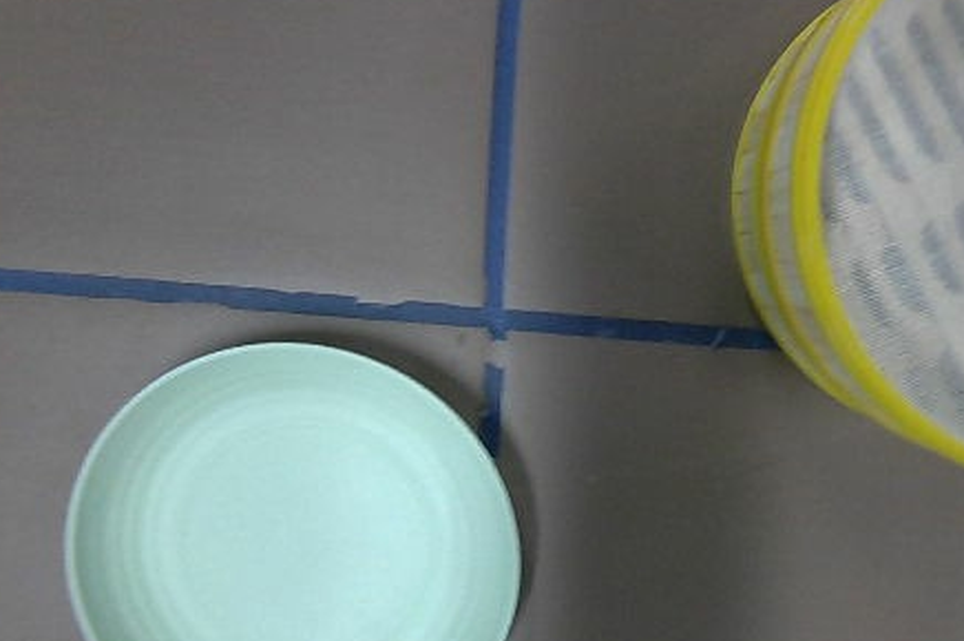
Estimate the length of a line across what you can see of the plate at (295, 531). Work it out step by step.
Real size: about 20.1 cm
Edge pixels: (68, 586), (514, 520)
Size in pixels = sqrt((514 - 68)^2 + (586 - 520)^2) = 451 px
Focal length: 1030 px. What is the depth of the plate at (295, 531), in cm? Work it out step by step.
Distance = focal length * real size / size in pixels = 1030 * 20.1 / 451 = 45.9 cm
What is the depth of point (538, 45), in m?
0.469
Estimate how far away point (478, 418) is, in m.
0.488
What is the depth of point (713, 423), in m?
0.494
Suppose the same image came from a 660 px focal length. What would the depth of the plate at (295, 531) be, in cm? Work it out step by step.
Distance = focal length * real size / size in pixels = 660 * 20.1 / 451 = 29.4 cm
